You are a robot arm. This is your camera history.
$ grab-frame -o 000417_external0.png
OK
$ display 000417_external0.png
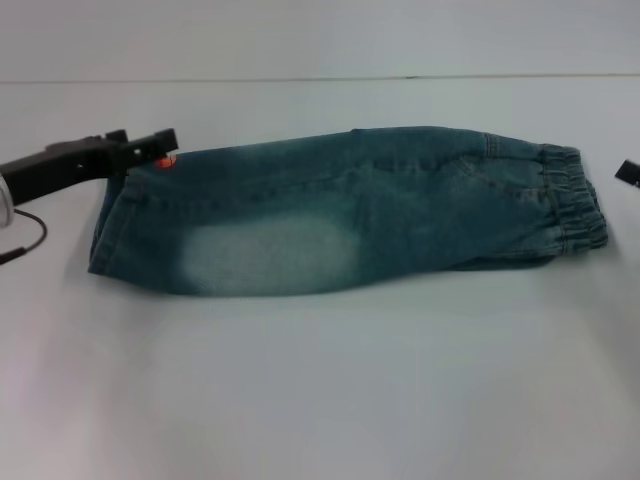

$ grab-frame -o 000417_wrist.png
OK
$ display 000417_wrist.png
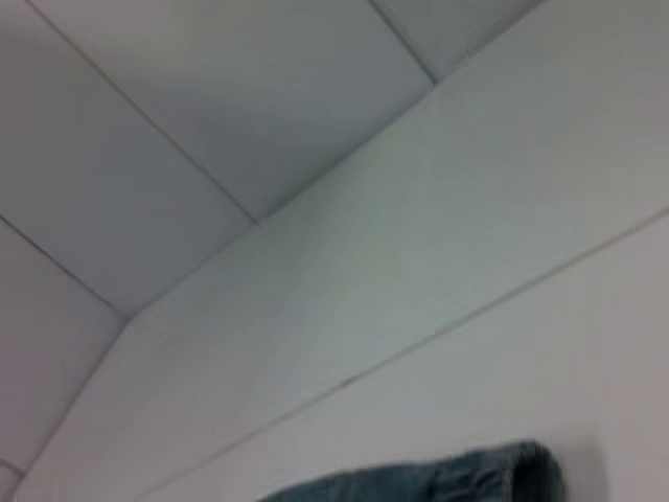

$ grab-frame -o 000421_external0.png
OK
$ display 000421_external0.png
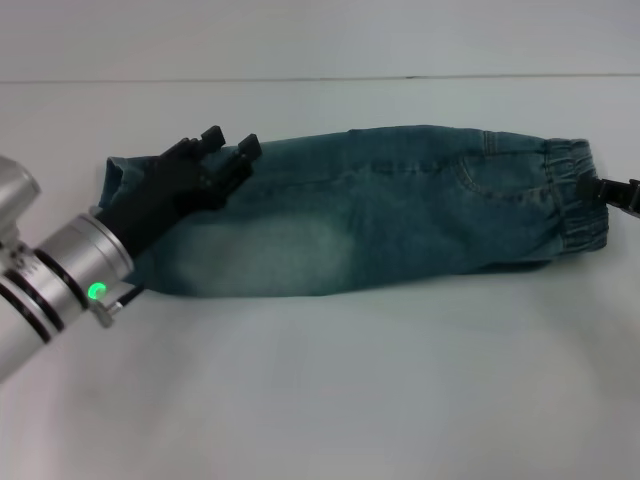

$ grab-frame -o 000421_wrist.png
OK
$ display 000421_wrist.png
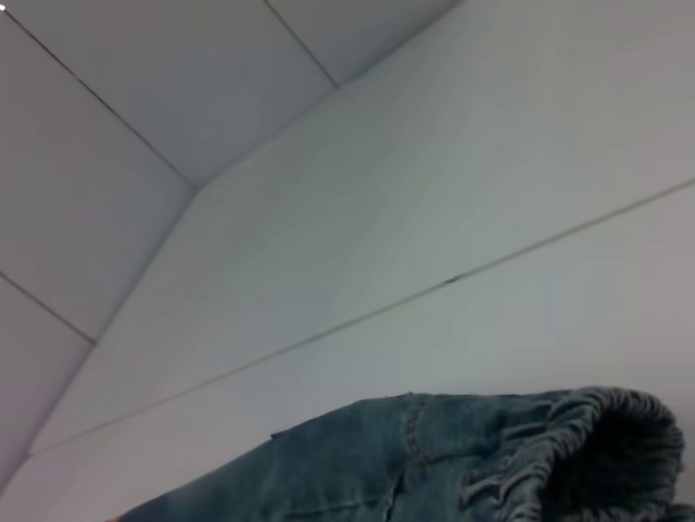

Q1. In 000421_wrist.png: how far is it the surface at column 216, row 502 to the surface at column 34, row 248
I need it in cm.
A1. 68.5

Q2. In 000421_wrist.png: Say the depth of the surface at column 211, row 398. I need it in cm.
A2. 59.9

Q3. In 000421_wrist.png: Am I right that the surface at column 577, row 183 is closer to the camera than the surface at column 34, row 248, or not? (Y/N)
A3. Y

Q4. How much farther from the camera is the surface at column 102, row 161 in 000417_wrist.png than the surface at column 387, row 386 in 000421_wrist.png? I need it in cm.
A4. 62.4

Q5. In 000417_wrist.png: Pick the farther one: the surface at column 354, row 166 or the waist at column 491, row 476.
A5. surface at column 354, row 166

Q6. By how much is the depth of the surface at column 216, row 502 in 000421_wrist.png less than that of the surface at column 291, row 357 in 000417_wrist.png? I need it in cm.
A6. 17.0

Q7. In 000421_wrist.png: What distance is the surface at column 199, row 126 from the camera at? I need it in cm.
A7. 112.7

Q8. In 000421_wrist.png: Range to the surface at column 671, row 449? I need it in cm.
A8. 24.5

